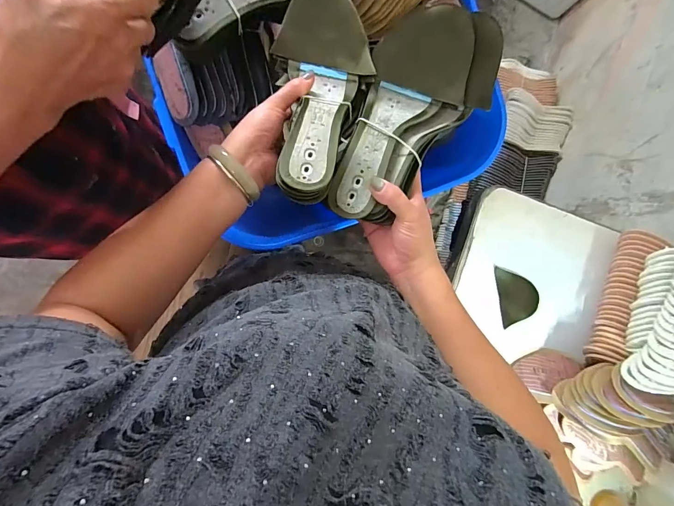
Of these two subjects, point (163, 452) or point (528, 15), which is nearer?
point (163, 452)

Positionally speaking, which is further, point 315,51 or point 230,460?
point 315,51

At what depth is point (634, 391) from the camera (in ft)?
1.88

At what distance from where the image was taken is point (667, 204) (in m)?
0.86

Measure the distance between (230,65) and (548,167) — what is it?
3.793 feet

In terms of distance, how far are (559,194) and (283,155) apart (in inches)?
46.86

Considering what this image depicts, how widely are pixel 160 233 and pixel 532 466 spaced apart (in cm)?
32.6

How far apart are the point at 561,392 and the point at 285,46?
70.6 centimetres

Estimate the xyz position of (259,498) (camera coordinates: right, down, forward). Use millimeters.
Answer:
(-30, 95, 133)

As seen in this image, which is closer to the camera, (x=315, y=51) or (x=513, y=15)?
(x=315, y=51)

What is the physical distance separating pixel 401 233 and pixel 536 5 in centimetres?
163.6

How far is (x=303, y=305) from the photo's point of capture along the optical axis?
0.29m

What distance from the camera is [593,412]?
58.3 centimetres

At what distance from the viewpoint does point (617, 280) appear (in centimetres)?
66.8

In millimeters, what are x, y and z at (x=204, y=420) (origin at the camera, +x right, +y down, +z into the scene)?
(-58, 74, 152)

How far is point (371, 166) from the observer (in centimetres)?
38.1

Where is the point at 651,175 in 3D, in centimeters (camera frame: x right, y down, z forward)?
(82.0, -20.1, 92.6)

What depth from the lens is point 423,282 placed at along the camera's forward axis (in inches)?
15.08

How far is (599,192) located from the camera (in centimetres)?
106.6

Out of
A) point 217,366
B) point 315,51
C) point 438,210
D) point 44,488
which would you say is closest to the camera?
point 44,488

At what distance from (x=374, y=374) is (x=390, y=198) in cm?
21.2

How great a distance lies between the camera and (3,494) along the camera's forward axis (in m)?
0.12

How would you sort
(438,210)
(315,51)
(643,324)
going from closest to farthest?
(315,51) → (643,324) → (438,210)
